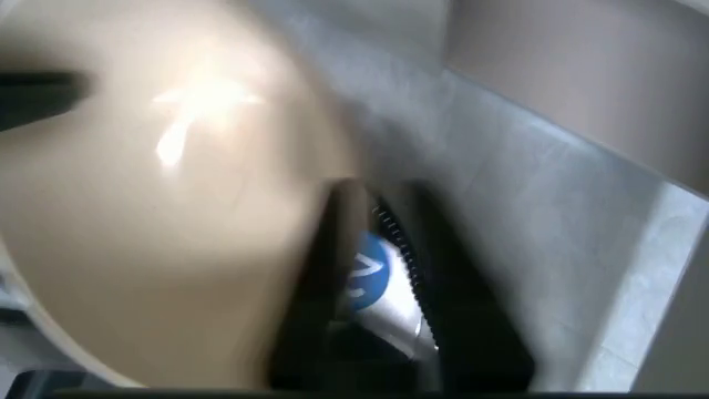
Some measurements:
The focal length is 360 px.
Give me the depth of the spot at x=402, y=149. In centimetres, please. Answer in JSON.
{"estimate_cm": 63.3}

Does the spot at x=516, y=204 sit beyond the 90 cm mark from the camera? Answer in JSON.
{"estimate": false}

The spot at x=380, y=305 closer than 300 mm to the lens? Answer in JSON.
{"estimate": false}

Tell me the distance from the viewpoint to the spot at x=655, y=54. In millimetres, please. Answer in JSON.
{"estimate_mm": 436}

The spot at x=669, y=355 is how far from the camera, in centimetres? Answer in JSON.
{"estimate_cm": 44.3}

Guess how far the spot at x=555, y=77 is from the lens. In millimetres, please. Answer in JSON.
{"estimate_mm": 465}

